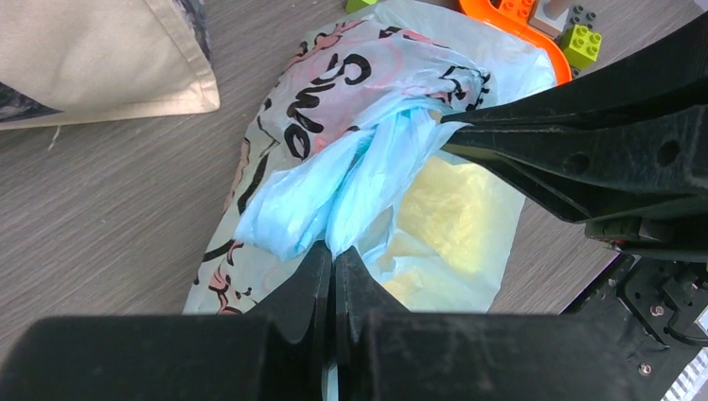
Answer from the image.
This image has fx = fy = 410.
**I'd like the distance from the camera to pixel 221,168.
A. 33.8 cm B. 55.7 cm**
A.

**what is distance of pixel 156,274 to the camera
A. 30.9 cm B. 18.2 cm**
A.

**What's the depth to pixel 694,191?
A. 77.8 cm B. 20.8 cm C. 40.3 cm D. 10.8 cm**
D.

